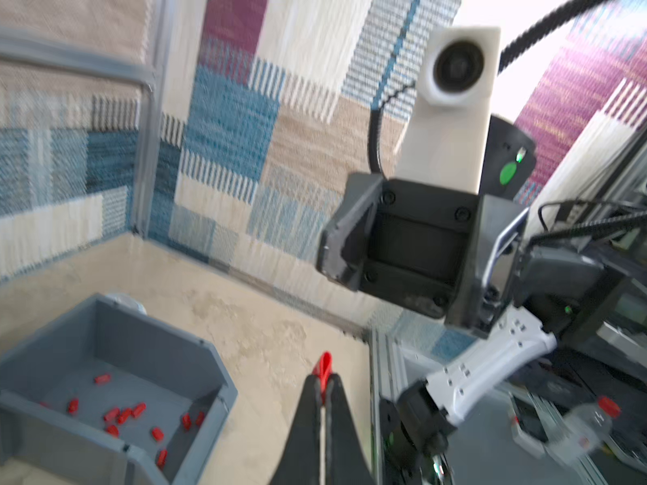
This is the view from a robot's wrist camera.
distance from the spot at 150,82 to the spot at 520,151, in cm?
approximately 74 cm
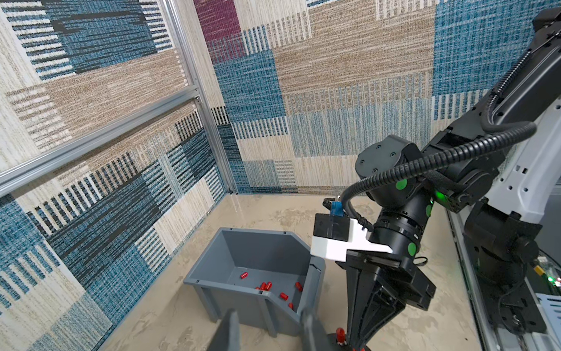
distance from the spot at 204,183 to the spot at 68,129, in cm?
approximately 45 cm
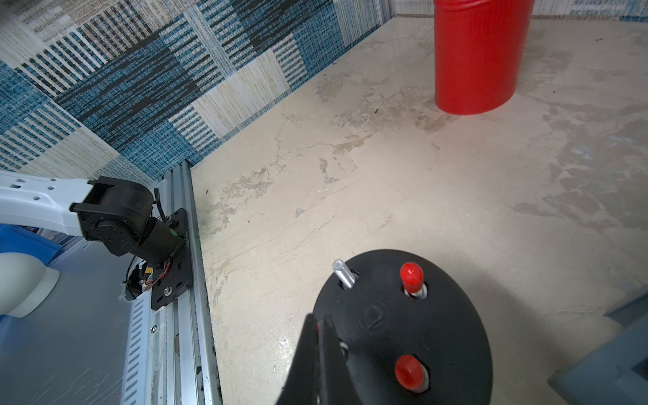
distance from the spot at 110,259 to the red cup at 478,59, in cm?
approximately 75 cm
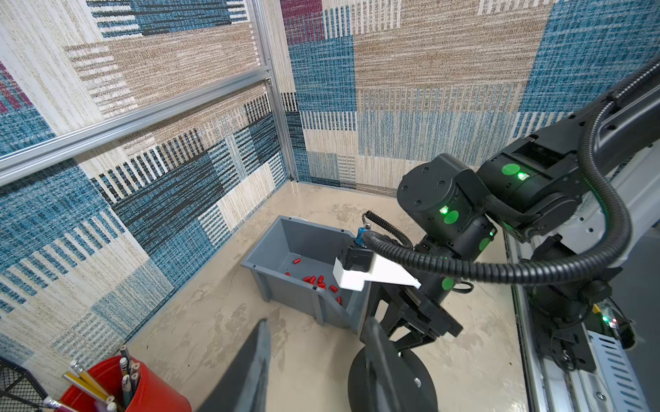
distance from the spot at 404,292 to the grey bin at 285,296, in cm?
approximately 29 cm
